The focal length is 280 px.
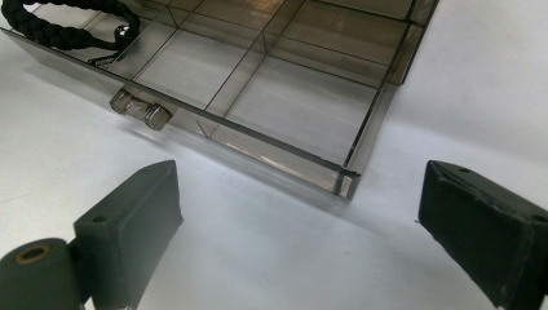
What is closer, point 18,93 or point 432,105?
point 432,105

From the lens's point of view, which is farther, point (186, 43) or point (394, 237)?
point (186, 43)

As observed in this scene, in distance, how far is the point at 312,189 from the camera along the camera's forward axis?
13.1 centimetres

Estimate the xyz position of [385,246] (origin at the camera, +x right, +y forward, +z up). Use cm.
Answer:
(4.7, 11.6, -3.7)

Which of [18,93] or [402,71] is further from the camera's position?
[18,93]

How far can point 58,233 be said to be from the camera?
5.26 inches

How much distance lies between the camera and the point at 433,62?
15.9 centimetres

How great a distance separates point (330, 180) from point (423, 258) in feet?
0.16

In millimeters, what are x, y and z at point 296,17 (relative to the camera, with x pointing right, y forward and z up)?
(16, 187, 93)

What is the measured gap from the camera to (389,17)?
129 millimetres

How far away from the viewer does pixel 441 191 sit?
83mm

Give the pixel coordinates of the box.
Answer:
(347, 180)

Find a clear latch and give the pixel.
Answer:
[138,110]

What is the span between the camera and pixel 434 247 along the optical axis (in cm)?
11.4

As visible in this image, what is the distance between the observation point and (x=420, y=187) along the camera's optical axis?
12.6 centimetres

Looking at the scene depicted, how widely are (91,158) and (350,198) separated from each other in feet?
0.45

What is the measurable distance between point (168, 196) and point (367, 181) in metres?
0.09

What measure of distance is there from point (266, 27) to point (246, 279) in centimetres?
15.4

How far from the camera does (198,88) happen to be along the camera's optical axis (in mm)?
168
